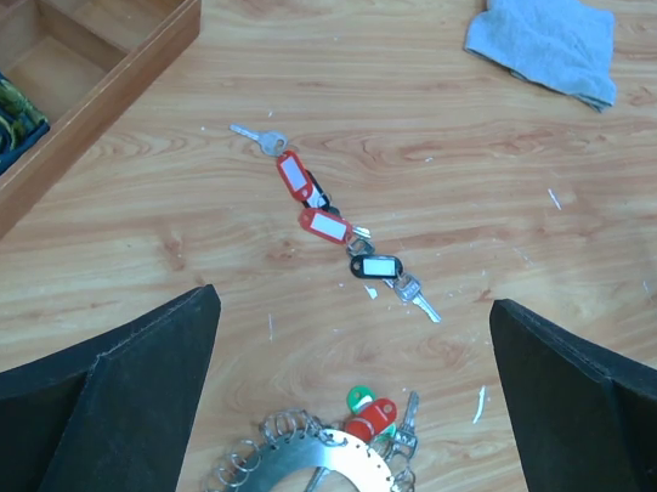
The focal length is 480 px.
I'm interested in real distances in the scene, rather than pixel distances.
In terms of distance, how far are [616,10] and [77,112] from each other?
737 mm

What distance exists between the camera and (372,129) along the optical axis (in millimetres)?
477

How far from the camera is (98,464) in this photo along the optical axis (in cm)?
8.6

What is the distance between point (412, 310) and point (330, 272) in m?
0.081

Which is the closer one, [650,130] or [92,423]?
[92,423]

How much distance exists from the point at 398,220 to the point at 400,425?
18.4 cm

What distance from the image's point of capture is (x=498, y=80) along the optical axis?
553 millimetres

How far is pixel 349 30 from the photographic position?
0.512 m

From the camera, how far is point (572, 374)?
90 millimetres

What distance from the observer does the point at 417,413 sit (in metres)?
0.393

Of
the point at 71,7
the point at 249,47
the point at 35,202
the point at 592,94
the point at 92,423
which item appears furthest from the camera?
the point at 592,94

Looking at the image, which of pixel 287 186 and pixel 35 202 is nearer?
pixel 35 202

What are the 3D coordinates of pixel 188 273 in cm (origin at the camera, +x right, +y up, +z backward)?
(-11.0, -2.2, -38.1)

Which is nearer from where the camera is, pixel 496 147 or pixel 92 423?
pixel 92 423

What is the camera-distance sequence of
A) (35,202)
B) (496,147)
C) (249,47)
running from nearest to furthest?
1. (35,202)
2. (249,47)
3. (496,147)

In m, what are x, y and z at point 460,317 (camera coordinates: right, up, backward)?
(0.123, -0.066, -0.434)

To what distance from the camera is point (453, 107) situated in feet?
1.700

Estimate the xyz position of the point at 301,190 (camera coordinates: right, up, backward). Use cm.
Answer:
(-2.3, 4.9, -42.3)

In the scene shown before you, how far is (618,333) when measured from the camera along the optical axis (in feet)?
1.574

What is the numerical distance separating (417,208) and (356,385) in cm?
18.0

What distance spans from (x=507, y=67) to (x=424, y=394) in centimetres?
40.4

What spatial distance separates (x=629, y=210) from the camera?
544 mm

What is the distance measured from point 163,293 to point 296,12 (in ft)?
1.067
